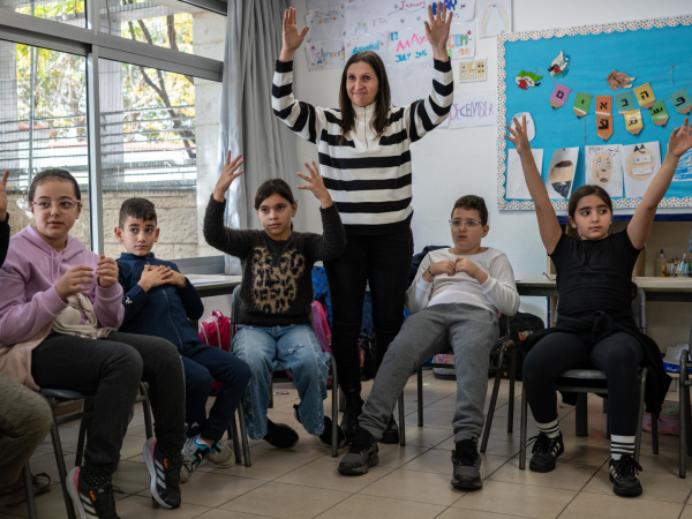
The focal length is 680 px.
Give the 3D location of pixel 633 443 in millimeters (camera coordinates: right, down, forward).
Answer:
(849, 543, 2016)

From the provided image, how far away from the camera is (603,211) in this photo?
2.37m

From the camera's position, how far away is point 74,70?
10.8ft

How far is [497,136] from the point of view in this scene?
3965 mm

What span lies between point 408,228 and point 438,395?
1.23 meters

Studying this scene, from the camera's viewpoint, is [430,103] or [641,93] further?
[641,93]

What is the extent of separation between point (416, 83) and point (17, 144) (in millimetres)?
2273

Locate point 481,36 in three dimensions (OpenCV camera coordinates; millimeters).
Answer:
(791, -1302, 3986)

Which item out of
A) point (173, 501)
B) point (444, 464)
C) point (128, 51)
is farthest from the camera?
point (128, 51)

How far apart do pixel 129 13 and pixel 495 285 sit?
8.03 feet

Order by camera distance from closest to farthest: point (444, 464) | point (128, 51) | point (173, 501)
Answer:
point (173, 501), point (444, 464), point (128, 51)

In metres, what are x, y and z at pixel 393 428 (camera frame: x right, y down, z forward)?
(0.18, 0.62, 2.53)

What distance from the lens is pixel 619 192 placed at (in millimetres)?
3723

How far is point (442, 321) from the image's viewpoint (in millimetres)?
2400

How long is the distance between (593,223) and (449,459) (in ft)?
3.12

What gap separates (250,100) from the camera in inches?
160

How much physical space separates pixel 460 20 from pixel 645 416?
2497 mm

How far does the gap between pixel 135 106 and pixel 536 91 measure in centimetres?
222

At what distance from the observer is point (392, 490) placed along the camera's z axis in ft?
6.59

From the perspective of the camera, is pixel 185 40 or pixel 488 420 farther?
pixel 185 40

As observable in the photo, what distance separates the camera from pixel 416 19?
4117 mm

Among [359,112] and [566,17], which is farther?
[566,17]

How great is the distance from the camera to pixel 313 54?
446cm
